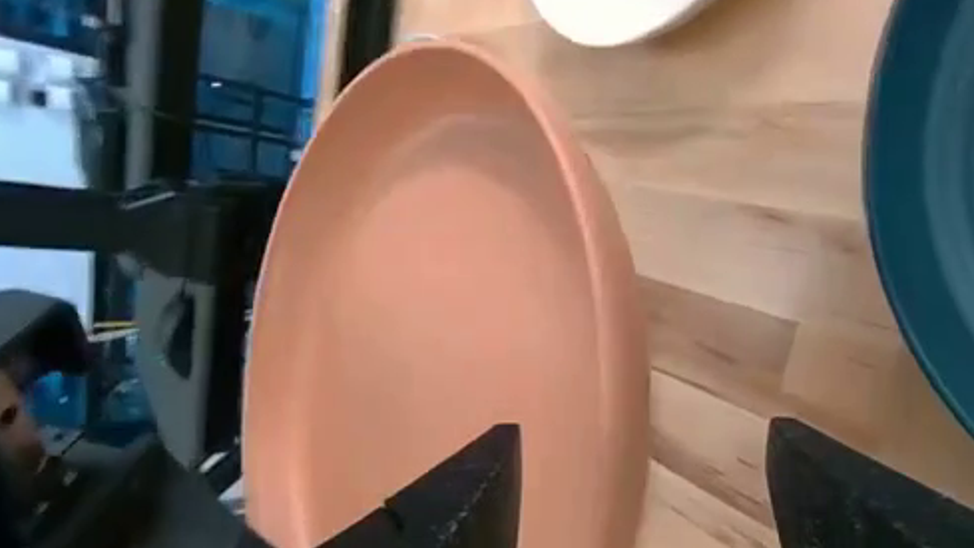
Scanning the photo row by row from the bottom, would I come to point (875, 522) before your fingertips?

yes

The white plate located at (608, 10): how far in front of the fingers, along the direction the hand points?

~27.7 centimetres

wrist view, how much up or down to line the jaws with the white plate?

up: 9.7 centimetres

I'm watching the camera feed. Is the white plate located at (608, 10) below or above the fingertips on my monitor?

above

